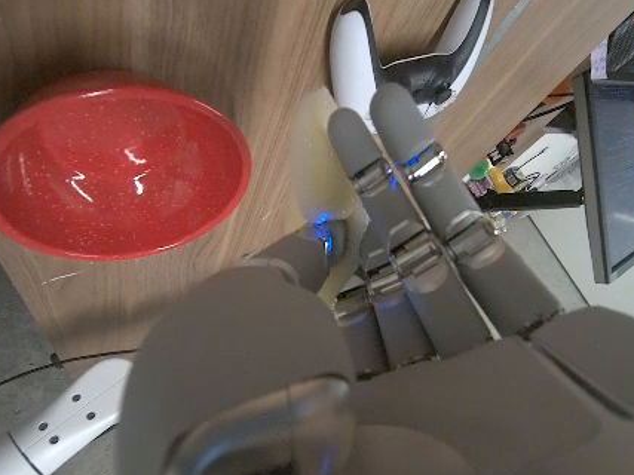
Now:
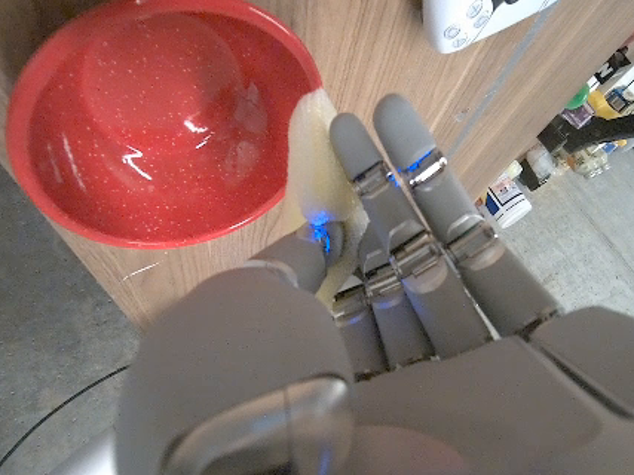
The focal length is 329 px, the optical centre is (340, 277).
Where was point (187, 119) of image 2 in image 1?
[132, 153]
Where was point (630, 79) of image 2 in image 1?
[521, 163]
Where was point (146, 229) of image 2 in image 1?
[80, 242]
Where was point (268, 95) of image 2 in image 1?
[205, 148]
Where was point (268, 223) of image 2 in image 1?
[196, 247]
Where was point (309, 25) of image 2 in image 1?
[245, 101]
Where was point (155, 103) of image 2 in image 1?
[104, 139]
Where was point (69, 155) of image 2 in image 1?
[22, 171]
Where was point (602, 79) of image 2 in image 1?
[494, 162]
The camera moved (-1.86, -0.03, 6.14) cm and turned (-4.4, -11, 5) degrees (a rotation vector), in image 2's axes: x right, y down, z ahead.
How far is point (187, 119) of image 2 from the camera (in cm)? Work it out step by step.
Same point in image 1: (132, 153)
Lens distortion: small, but non-square pixels can throw off triangulation
Estimated depth ≈ 22.6 cm
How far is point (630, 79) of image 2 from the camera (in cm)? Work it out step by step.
Same point in image 1: (521, 163)
Lens distortion: small, but non-square pixels can throw off triangulation
Estimated depth ≈ 114.1 cm
